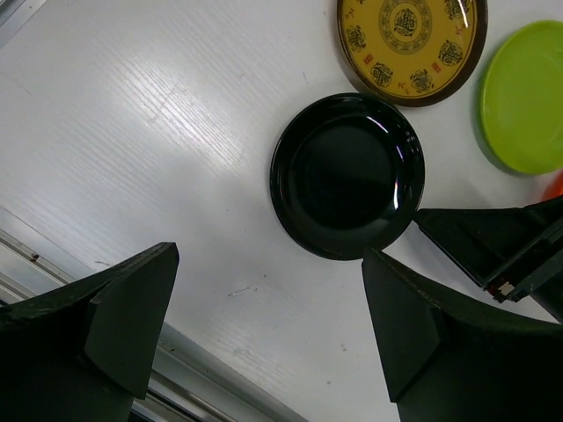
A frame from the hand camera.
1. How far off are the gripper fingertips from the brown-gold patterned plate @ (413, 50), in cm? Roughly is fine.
27 centimeters
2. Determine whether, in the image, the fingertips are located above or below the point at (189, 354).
above
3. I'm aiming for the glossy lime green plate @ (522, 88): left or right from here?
right
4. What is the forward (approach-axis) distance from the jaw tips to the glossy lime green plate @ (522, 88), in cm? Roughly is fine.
25 centimeters
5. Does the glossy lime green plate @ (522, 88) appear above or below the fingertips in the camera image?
above
